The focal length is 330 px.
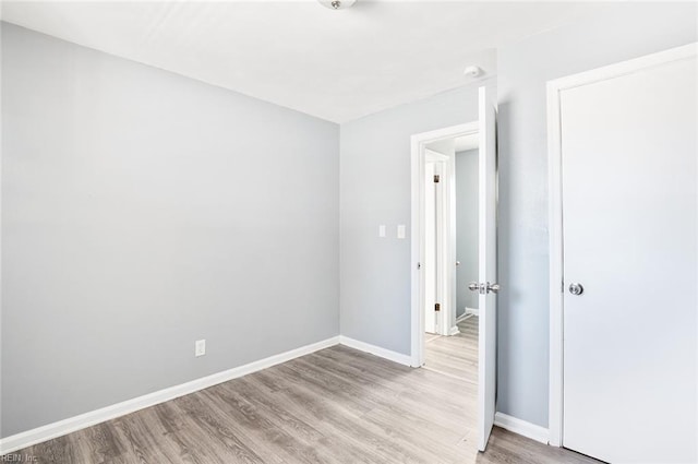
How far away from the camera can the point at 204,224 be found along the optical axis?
267 centimetres

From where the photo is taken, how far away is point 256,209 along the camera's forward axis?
9.91 ft

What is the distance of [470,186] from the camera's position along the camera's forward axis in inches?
198

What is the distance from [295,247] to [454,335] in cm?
226

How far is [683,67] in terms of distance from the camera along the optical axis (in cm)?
156

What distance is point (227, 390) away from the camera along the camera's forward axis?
262cm

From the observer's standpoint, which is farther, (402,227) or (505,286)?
(402,227)

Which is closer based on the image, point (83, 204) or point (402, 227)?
point (83, 204)

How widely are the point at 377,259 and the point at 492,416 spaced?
5.62 ft

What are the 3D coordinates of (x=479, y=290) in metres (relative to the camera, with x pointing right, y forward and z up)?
(0.77, 1.92, -0.35)

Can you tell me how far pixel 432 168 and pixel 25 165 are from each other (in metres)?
3.61

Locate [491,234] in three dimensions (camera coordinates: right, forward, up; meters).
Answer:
(0.87, 2.01, -0.01)

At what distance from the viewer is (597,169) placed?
70.8 inches

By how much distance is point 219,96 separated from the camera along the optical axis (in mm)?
2766

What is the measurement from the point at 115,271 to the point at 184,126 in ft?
3.90

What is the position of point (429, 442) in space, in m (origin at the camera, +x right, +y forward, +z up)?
(0.48, 1.97, -1.26)

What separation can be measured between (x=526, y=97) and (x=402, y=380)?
7.65ft

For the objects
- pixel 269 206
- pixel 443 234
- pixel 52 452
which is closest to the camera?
pixel 52 452

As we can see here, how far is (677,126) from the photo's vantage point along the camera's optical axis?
1574 millimetres

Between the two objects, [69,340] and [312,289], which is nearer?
[69,340]

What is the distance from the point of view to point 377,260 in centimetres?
341

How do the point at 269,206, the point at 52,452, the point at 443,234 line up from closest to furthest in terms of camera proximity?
1. the point at 52,452
2. the point at 269,206
3. the point at 443,234

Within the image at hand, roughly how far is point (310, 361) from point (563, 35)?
3194 millimetres
